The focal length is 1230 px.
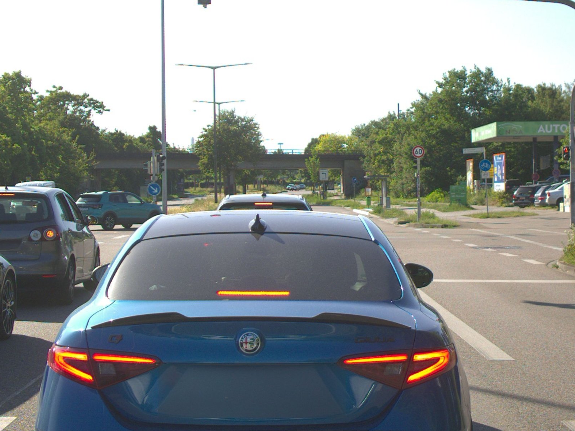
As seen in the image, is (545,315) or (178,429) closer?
(178,429)

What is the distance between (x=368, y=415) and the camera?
4587mm

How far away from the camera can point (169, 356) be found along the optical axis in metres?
4.58

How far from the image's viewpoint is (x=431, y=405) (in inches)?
183

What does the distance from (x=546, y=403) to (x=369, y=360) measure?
15.6 ft

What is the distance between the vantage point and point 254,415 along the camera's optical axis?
459 centimetres

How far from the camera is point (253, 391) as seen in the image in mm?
4595

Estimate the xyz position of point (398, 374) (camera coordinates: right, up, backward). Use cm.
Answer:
(42, -60, -465)

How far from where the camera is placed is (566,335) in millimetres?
13392

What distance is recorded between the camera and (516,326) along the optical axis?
46.9 ft

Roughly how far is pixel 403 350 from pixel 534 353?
7.44 meters

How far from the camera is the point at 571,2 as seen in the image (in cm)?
2458

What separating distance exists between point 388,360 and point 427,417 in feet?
0.85

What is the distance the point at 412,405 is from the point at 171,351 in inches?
36.5

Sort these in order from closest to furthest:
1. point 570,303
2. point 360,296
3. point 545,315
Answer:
1. point 360,296
2. point 545,315
3. point 570,303

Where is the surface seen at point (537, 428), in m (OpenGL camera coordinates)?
(1.63, -1.38, -8.02)

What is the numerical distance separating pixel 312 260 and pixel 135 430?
3.68 feet

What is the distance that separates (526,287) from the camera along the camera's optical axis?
65.7ft

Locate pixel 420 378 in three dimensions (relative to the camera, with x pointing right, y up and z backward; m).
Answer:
(0.51, -0.62, -4.69)

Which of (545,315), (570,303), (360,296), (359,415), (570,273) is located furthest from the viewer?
(570,273)

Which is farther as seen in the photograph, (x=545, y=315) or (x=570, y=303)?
(x=570, y=303)

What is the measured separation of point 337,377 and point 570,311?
1205 cm

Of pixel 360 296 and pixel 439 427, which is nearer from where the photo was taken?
pixel 439 427
